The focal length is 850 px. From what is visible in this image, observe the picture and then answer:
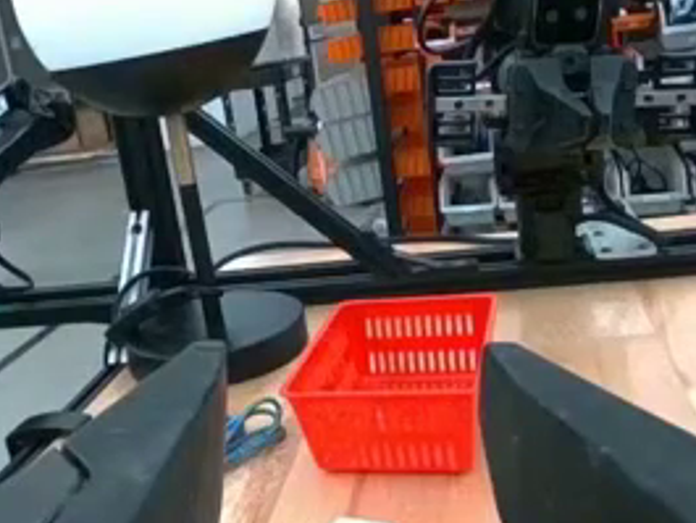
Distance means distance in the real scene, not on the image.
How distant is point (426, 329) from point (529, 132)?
0.151m

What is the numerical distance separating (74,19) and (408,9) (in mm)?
2029

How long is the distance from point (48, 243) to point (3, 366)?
3.734 feet

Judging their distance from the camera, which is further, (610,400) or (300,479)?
(300,479)

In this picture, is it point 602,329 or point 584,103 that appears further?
point 602,329

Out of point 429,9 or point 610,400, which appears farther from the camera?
point 429,9

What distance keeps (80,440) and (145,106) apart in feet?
1.856

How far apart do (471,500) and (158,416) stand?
403mm

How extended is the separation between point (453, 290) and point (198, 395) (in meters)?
0.685

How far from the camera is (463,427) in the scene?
476 millimetres

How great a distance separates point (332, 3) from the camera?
272.8cm

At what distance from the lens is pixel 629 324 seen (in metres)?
0.651

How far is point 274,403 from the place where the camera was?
0.592 metres

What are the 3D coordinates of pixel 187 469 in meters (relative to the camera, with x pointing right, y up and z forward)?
(-0.015, -0.019, 0.079)

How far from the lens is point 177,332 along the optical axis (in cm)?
69.0

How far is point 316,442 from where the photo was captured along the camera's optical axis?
49.3cm

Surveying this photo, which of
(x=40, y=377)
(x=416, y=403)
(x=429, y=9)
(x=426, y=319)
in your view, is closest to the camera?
(x=416, y=403)

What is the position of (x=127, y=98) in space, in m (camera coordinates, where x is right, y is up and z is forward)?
(-0.160, 0.118, 0.600)

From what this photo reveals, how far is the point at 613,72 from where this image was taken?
556 millimetres

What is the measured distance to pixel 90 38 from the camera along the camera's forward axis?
1.855 ft

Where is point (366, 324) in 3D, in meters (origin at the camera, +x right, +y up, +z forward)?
(0.011, -0.044, 0.605)

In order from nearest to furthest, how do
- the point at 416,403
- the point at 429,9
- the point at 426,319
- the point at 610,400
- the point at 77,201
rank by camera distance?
the point at 610,400 → the point at 416,403 → the point at 426,319 → the point at 429,9 → the point at 77,201

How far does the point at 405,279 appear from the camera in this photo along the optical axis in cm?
77.0
